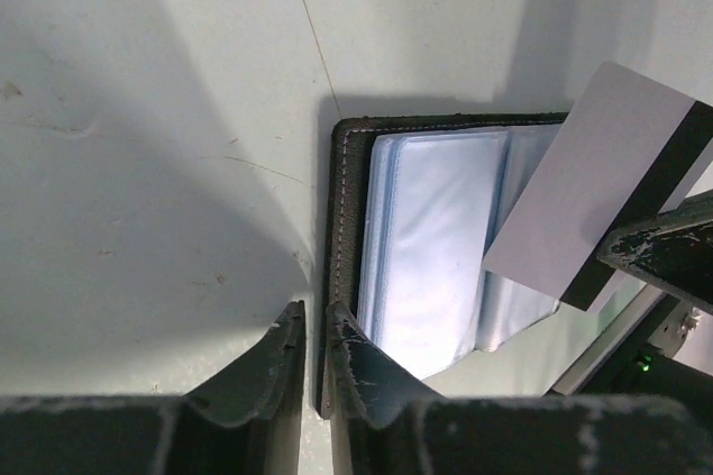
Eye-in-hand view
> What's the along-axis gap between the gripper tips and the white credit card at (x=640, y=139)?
Around 2.3 inches forward.
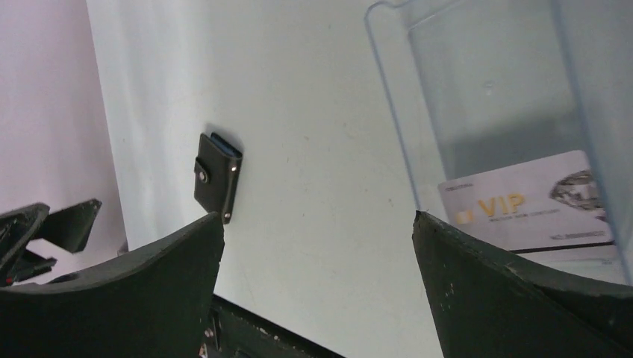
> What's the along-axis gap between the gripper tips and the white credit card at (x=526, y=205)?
Around 1.3 inches forward.
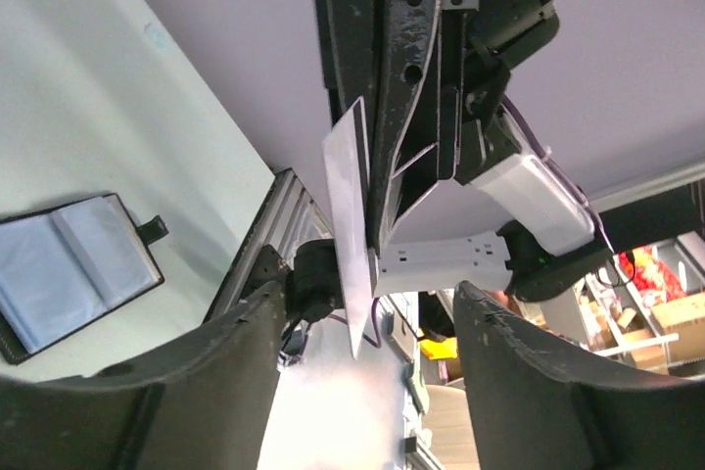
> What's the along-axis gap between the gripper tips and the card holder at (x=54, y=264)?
Around 4.8 inches forward.
